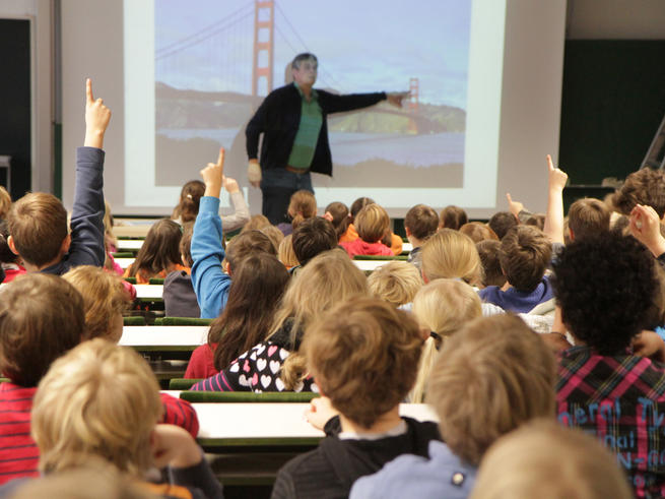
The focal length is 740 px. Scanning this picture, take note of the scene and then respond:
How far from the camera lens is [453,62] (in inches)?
288

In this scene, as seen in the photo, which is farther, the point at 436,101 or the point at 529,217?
the point at 436,101

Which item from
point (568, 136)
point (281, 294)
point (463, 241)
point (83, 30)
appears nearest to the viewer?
point (281, 294)

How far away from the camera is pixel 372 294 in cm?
244

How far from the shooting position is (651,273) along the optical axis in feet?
5.34

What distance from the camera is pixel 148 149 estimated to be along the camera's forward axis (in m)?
7.06

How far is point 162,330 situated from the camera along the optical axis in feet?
8.24

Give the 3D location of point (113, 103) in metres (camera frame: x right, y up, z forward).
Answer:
(-2.03, 1.35, 6.83)

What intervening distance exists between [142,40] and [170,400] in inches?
232

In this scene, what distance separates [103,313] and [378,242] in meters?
2.96

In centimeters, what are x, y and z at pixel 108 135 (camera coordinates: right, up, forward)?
(-212, 107, 695)

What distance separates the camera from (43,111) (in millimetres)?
7035

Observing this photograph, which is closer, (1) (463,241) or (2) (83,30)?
(1) (463,241)

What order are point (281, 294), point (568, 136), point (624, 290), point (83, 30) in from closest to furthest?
1. point (624, 290)
2. point (281, 294)
3. point (83, 30)
4. point (568, 136)

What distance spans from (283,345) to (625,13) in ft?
26.5

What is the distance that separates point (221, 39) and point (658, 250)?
5505 millimetres

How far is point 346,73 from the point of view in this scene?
24.0 ft

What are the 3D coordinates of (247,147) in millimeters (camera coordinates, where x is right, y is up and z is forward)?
(-791, 942, 6837)

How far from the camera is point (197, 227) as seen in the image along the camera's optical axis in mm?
2794

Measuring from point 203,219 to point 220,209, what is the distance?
171 inches

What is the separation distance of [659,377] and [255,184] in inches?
217

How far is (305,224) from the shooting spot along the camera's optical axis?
3.11 m

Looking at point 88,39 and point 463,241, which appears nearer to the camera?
point 463,241
